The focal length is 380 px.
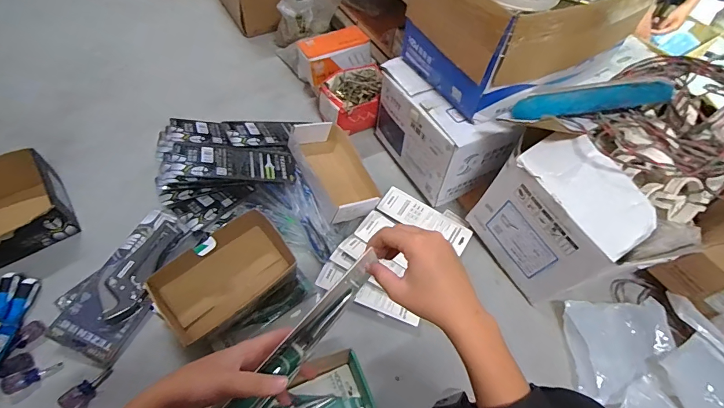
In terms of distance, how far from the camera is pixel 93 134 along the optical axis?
104.0 cm

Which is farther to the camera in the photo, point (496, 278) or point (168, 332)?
point (496, 278)

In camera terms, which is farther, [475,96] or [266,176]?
[266,176]

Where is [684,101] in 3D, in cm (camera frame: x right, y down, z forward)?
(59.1, -18.8, 70.4)

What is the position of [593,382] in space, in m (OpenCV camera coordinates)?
(0.438, 0.337, 0.729)

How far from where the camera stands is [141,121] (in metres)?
1.082

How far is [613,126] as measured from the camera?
27.86 inches

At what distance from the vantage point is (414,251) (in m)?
0.327

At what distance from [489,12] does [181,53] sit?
0.955m

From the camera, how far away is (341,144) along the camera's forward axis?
0.991 m

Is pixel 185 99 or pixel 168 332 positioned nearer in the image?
pixel 168 332

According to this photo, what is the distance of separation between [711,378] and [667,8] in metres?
1.241

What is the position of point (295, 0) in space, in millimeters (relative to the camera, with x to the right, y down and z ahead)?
(-200, -608, 1152)

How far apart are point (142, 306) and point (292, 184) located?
38.3 centimetres

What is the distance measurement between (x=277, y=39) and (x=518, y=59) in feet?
2.825

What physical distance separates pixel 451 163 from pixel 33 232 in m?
0.821

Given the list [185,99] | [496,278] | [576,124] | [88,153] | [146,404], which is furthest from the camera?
[185,99]

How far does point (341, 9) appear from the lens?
4.067 feet

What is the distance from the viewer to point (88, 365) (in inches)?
26.06

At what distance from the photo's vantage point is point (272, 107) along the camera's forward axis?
118.9 centimetres

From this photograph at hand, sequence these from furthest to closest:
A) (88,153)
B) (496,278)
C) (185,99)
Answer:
(185,99) → (88,153) → (496,278)

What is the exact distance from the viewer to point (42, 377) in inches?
25.23

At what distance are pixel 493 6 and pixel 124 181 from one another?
964 millimetres
